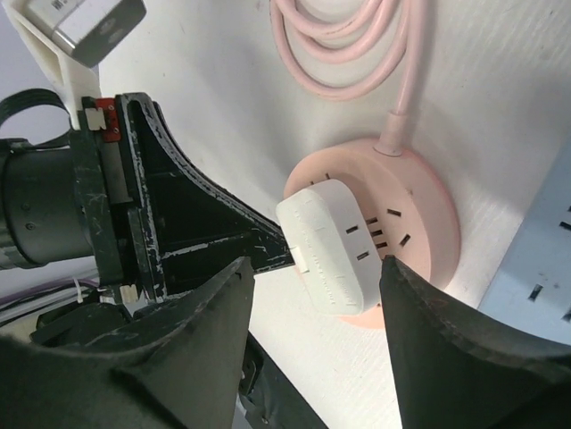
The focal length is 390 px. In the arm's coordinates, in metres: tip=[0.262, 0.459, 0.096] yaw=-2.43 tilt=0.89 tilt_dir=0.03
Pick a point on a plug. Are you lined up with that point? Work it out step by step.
Plug: at (329, 246)
Spot straight below the gripper: (354, 236)
Offset right in the picture ≈ -0.010 m
Offset up in the picture ≈ -0.005 m
Picture right, in the arm's axes = (cos(yaw), sin(yaw)) = (cos(-2.43), sin(-2.43)) = (-0.757, -0.653)
Picture up, in the arm's axes = (-sin(yaw), cos(yaw)) = (0.653, -0.757)
Move = offset right × picture right + offset up × picture up = -0.010 × (-0.757, -0.653) + (-0.005) × (0.653, -0.757) = (0.004, 0.010) m
Goal = tip + move = (0.262, 0.459) + (0.004, 0.010) = (0.266, 0.469) m
Length of the move = √(0.004² + 0.010²) = 0.011 m
Lined up (within 0.02 m)? 0.011 < 0.02, so yes
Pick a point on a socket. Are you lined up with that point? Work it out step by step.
Socket: at (427, 209)
Spot straight below the gripper: (354, 236)
Offset right in the picture ≈ 0.018 m
Offset up in the picture ≈ 0.011 m
Picture right, in the arm's axes = (cos(yaw), sin(yaw)) = (cos(-2.43), sin(-2.43)) = (-0.757, -0.653)
Picture up, in the arm's axes = (-sin(yaw), cos(yaw)) = (0.653, -0.757)
Move = offset right × picture right + offset up × picture up = 0.018 × (-0.757, -0.653) + 0.011 × (0.653, -0.757) = (-0.006, -0.020) m
Goal = tip + move = (0.262, 0.459) + (-0.006, -0.020) = (0.256, 0.439) m
Length of the move = √((-0.006)² + (-0.020)²) = 0.021 m
Lined up (within 0.02 m)? 0.021 ≥ 0.02, so no
